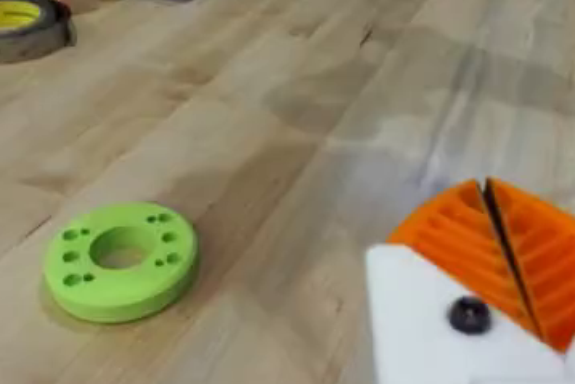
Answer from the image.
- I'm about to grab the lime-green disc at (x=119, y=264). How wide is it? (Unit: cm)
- Close to 9 centimetres.
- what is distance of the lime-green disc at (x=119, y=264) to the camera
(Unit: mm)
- It's about 368 millimetres away.
